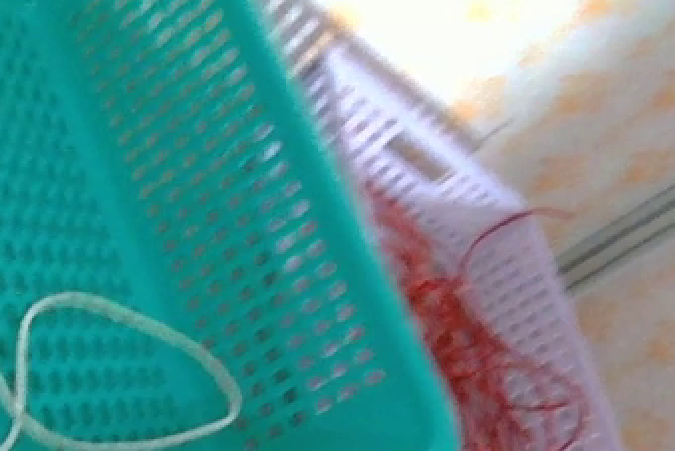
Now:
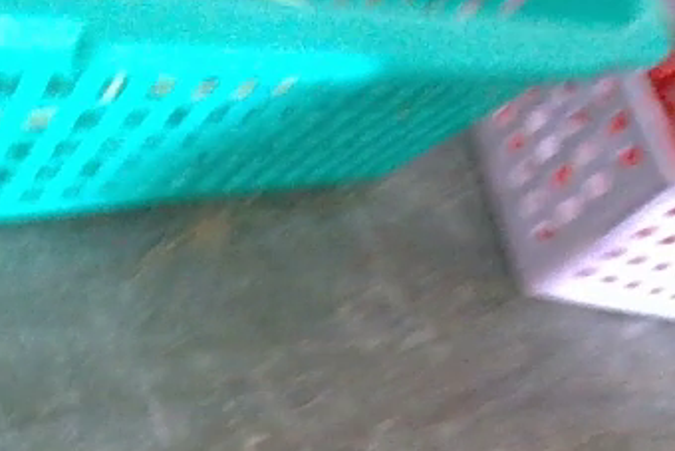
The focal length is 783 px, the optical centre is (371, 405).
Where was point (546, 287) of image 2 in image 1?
out of view
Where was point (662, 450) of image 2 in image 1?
out of view
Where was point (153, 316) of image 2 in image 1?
out of view
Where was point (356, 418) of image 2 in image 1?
out of view
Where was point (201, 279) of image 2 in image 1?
out of view
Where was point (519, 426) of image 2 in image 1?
out of view
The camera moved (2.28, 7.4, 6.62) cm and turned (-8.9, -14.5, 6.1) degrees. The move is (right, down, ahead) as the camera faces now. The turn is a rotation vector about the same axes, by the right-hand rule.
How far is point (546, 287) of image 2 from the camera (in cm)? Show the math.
Same point in image 1: out of view, so can't triangulate
Estimated depth: about 31.1 cm
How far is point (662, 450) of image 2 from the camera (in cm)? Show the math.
Same point in image 1: out of view, so can't triangulate
Estimated depth: about 32.6 cm
